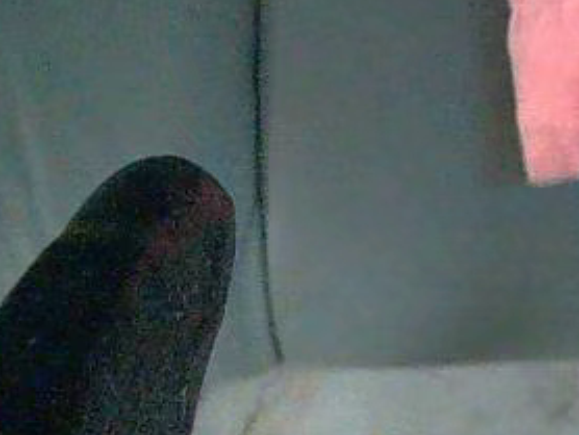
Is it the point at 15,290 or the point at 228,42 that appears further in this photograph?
the point at 228,42

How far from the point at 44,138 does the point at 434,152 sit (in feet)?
0.458

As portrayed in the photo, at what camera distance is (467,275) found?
0.310m

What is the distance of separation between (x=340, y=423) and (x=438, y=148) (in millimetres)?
459

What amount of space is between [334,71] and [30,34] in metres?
0.114

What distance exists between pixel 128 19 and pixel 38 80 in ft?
0.128

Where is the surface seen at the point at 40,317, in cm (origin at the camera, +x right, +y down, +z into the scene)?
(-1.9, 0.8, 7.2)

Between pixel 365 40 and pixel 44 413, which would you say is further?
pixel 365 40

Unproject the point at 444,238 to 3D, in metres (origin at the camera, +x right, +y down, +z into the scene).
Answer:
(0.057, 0.008, 0.306)

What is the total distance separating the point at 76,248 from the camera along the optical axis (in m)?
0.082

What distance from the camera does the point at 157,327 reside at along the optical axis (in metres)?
0.082

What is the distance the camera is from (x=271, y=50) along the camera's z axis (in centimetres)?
32.4

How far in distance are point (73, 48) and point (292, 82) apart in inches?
3.21

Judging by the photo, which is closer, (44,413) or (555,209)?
(44,413)

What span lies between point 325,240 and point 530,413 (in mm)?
468

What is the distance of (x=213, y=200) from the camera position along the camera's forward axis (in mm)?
102

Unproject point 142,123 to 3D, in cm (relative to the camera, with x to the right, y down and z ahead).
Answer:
(-5.2, -3.4, 31.7)

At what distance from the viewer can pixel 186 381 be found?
3.57 inches

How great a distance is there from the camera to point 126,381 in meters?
0.074

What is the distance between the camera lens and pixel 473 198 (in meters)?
0.302

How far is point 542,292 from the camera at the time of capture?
0.312m
